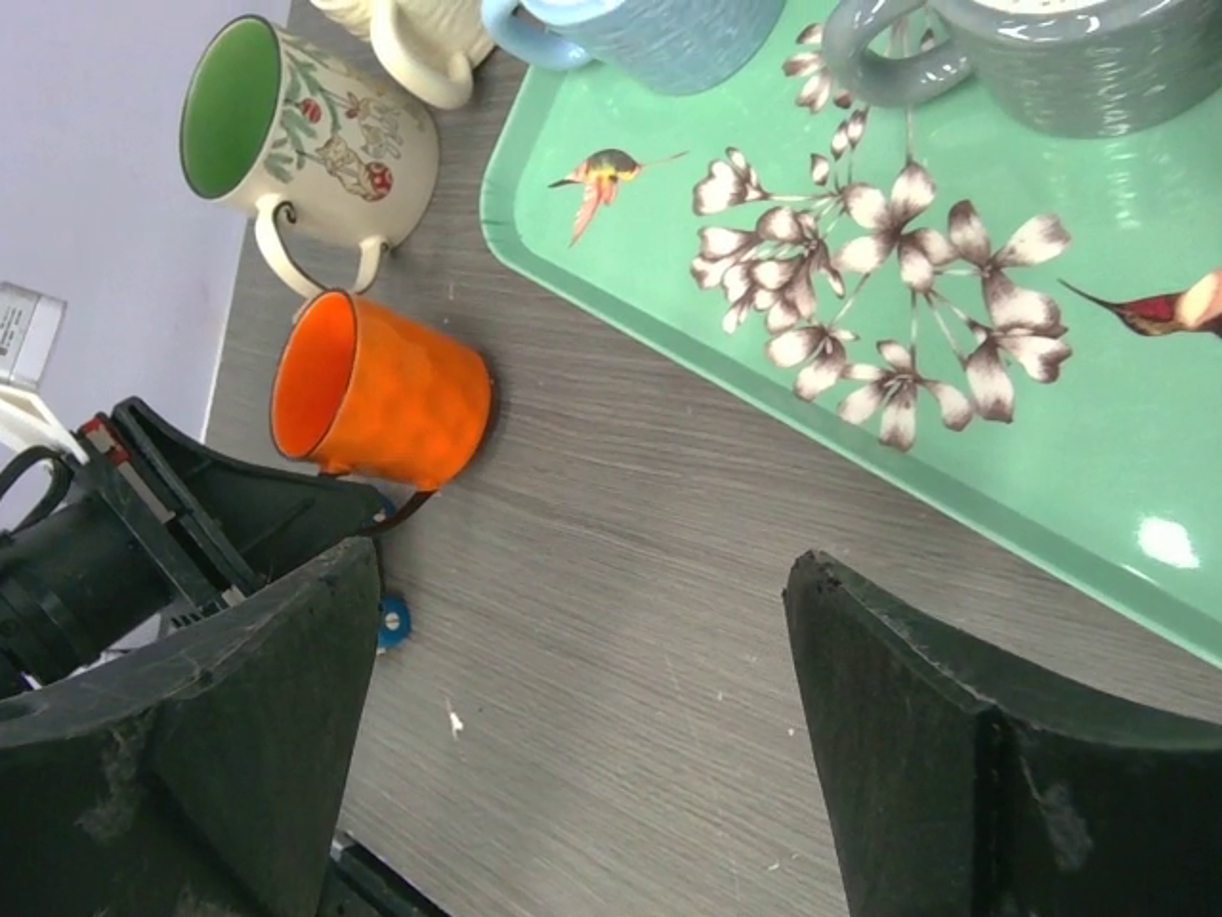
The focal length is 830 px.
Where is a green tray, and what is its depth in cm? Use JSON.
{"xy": [1188, 476], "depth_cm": 26.5}
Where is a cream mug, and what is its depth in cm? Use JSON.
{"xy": [430, 39], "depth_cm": 45.0}
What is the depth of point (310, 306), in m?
0.412
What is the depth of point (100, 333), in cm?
64.0
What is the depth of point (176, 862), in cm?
7.8
